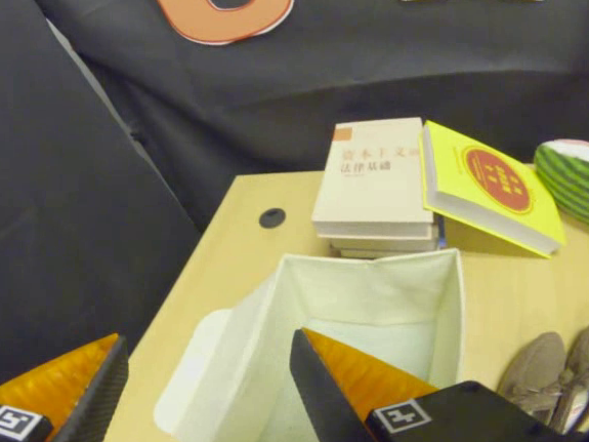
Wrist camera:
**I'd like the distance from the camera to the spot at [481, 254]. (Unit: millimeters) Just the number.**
468

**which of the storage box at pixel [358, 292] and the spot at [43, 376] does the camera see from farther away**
storage box at pixel [358, 292]

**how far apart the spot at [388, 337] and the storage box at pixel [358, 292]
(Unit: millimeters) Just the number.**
103

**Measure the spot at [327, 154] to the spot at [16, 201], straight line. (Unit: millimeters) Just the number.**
753

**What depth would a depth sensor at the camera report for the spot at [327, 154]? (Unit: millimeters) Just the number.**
749

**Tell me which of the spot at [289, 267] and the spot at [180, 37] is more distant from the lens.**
spot at [180, 37]

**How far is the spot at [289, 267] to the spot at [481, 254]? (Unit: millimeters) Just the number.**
334

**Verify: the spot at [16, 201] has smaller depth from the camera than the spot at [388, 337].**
no

